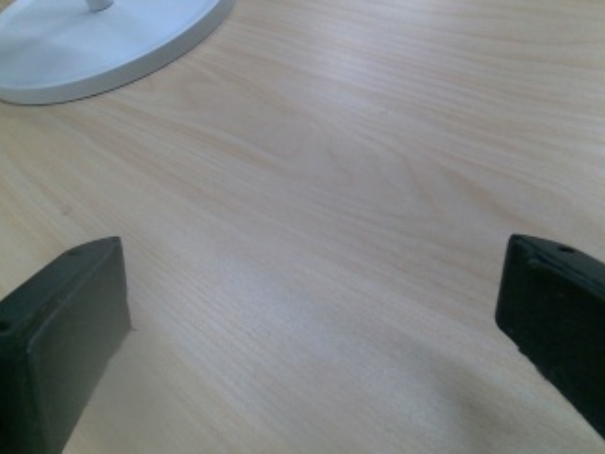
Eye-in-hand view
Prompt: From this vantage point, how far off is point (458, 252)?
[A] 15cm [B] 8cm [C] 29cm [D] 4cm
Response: A

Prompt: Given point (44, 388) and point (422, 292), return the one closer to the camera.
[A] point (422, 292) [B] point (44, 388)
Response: B

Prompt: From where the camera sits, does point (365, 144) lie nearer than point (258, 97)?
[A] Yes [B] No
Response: A

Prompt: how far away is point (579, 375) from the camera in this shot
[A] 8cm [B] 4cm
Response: A

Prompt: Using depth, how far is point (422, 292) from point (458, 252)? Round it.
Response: 2cm

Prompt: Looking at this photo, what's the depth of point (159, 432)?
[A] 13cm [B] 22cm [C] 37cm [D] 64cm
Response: A

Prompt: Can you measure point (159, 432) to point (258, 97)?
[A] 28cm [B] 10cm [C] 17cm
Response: C

